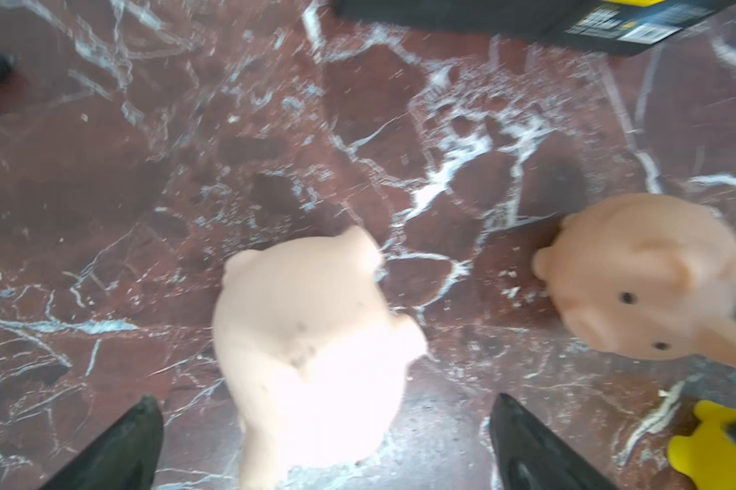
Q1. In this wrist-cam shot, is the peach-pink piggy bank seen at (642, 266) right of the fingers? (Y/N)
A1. Y

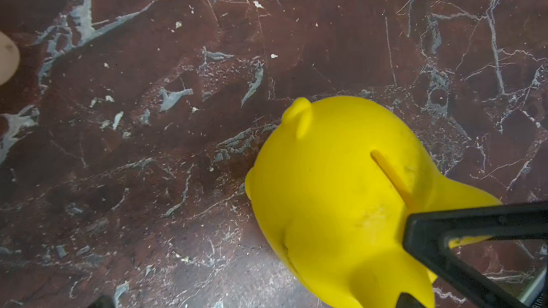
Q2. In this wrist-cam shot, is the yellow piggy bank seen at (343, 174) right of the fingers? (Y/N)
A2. Y

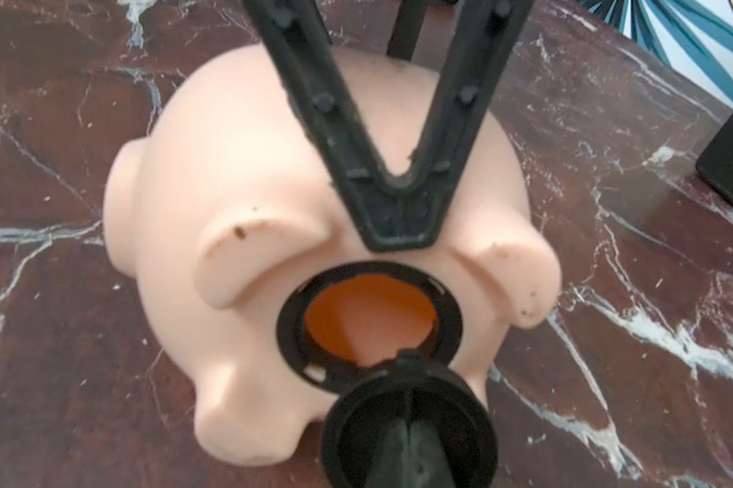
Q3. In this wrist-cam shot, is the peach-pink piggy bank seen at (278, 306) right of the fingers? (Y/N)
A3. N

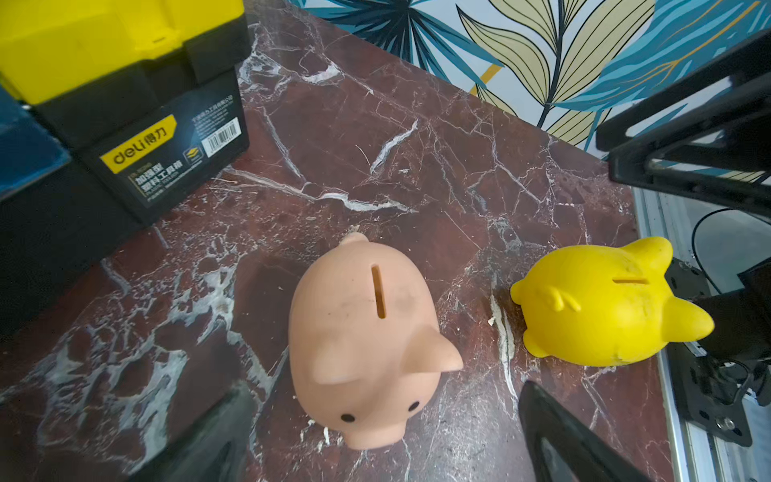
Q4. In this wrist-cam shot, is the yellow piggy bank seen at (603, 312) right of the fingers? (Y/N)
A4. Y

